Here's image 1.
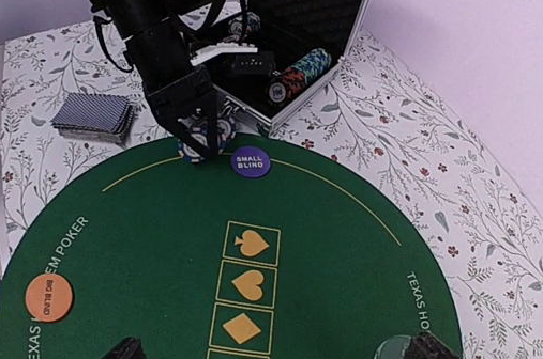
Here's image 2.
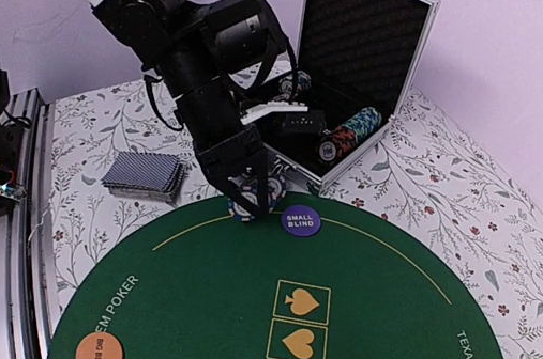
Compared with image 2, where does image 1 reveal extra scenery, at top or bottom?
Bottom

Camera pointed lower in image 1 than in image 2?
Yes

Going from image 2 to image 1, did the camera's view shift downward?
Yes

